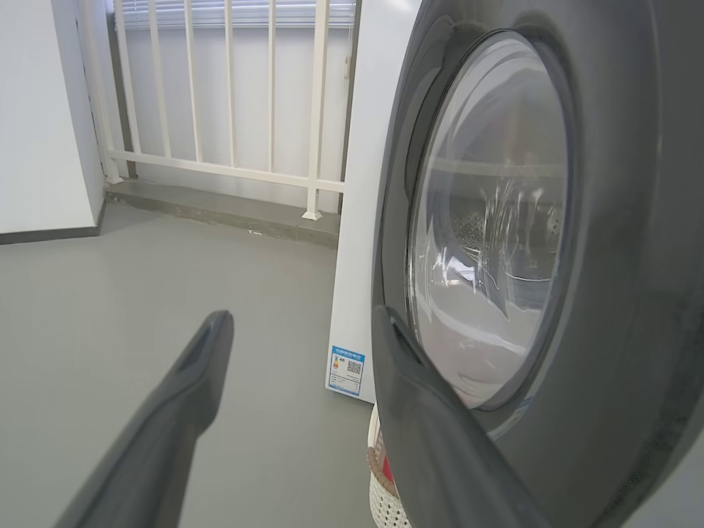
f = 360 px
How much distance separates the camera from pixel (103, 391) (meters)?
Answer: 0.67 m.
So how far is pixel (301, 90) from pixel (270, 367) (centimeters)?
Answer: 93 cm.
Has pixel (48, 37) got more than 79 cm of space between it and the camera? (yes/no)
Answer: Yes.
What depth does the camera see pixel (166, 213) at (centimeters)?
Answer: 149 cm.
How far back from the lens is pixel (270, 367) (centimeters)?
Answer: 78 cm.
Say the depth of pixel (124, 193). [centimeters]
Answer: 151 cm.
